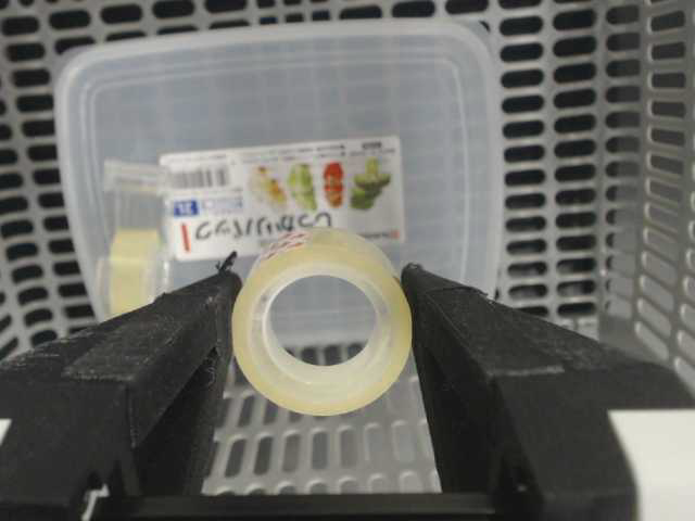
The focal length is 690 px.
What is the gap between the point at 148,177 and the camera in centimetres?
30.6

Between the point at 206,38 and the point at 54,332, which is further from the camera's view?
the point at 54,332

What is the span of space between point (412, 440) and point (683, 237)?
0.585ft

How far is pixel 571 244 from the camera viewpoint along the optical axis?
427 mm

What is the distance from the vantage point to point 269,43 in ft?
1.050

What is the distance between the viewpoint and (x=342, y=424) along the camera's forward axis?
382 millimetres

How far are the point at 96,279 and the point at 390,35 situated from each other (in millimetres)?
185

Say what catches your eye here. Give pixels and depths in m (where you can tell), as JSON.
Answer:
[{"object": "clear rectangular box", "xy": [282, 107]}, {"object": "cellophane tape", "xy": [324, 388], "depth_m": 0.161}]

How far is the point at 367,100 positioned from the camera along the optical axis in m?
0.326

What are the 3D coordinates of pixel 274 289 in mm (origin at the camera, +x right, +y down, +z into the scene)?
(-14, 8, 157)

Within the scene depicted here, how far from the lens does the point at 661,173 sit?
1.231 feet

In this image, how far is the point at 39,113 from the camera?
0.403m

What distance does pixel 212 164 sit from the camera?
334 millimetres

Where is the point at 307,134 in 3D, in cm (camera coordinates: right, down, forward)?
(-1.3, -5.8, 33.0)

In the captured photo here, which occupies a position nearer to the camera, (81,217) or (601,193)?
(81,217)

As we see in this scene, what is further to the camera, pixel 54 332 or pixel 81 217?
pixel 54 332

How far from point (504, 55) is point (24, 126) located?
0.282 metres

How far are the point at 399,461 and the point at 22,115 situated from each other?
28.9cm
